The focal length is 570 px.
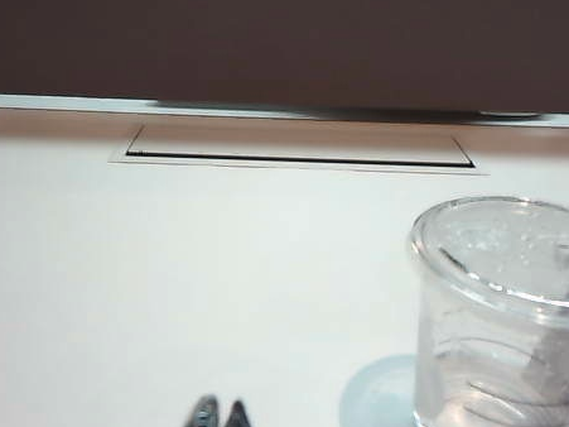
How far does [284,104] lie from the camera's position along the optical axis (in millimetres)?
714

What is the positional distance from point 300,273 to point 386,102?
0.353 m

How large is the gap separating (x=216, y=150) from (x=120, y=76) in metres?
0.170

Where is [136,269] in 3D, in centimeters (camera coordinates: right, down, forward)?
(-11.1, 4.2, 43.0)

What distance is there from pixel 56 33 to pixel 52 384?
0.481 m

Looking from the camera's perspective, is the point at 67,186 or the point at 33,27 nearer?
the point at 67,186

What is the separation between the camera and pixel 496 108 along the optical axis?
28.07 inches

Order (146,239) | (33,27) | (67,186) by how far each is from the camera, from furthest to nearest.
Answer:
(33,27)
(67,186)
(146,239)

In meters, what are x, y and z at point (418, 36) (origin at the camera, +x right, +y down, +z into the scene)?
(0.156, -0.208, 0.666)

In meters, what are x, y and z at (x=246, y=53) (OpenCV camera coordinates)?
(-0.045, -0.191, 0.679)

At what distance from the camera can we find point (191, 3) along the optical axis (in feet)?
2.128

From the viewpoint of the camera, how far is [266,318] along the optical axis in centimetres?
38.4

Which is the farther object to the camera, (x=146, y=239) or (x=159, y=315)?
(x=146, y=239)

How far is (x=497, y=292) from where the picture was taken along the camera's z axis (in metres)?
0.215

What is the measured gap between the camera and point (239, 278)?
424 millimetres

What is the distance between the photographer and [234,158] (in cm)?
61.9

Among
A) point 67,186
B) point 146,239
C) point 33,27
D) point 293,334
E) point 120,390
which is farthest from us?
point 33,27

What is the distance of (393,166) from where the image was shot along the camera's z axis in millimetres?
615

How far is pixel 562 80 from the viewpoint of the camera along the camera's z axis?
0.692m

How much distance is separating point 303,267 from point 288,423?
15.0 cm

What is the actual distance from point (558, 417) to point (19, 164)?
21.03 inches

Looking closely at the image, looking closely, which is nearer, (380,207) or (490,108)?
(380,207)

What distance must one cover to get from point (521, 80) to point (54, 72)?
568 mm
